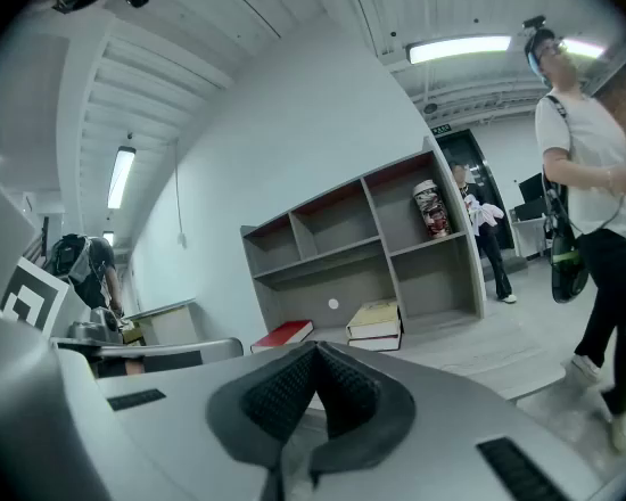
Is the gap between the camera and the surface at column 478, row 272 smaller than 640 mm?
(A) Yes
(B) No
A
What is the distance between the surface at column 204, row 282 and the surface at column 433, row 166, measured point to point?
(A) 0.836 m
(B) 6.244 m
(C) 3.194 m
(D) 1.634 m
D
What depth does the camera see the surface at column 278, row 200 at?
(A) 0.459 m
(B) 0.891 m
B
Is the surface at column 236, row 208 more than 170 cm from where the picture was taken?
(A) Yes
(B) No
B
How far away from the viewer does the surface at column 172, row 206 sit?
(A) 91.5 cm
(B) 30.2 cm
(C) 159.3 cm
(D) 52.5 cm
C
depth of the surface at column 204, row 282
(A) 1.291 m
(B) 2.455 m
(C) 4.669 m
A
